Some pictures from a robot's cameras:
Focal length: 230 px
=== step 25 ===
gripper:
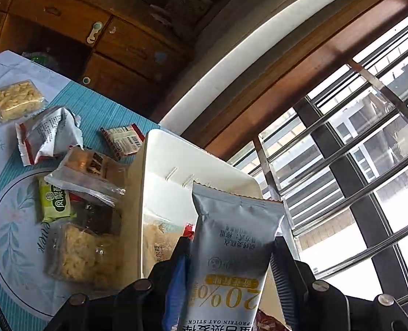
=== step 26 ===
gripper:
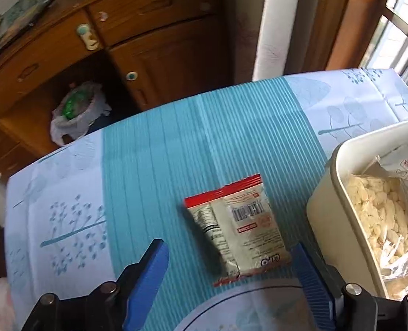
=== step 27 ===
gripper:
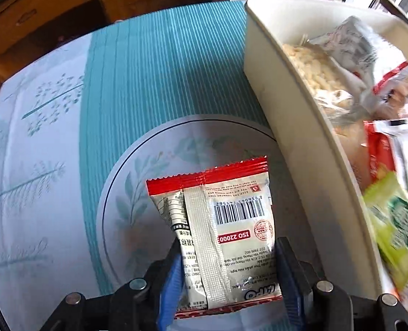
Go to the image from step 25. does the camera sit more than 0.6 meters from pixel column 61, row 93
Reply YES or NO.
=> NO.
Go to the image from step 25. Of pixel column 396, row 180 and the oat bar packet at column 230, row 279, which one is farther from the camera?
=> pixel column 396, row 180
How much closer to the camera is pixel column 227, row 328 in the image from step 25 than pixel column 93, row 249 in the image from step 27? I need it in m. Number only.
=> 0.092
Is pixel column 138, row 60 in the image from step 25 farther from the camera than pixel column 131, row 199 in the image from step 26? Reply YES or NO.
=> YES.
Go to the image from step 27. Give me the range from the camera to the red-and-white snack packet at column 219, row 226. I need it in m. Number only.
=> 0.100
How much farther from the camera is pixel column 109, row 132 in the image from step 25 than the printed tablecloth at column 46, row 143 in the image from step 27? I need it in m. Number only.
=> 0.156
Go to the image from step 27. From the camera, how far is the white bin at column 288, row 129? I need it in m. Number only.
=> 0.167
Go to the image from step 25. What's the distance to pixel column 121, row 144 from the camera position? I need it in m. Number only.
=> 0.374
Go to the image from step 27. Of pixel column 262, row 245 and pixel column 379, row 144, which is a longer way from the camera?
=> pixel column 379, row 144
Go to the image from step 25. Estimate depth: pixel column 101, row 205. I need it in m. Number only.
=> 0.261
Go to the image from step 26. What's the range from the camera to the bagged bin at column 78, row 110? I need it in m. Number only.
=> 0.925
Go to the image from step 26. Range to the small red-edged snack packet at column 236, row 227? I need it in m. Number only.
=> 0.178
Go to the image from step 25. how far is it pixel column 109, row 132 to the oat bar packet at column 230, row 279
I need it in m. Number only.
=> 0.348
